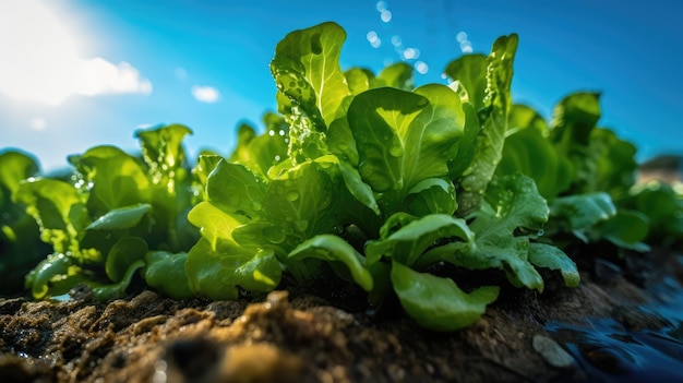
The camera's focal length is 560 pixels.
[INFO] distance from camera to the surface at 582,159: 48.5 centimetres
[INFO] distance from camera to the green lettuce leaf at 489,123: 32.9 centimetres
[INFO] distance from camera to the small rock at 552,351: 26.2 centimetres
[INFO] distance from camera to the surface at 304,280: 29.8 centimetres
[INFO] distance from camera to the surface at 301,193: 27.0 centimetres
[INFO] distance from camera to the surface at 262,227: 28.3 centimetres
[INFO] the green lettuce leaf at 489,123 ↔ the small rock at 552,351 distance: 13.3 centimetres
[INFO] range the surface at 304,280 to the surface at 262,227: 3.8 centimetres
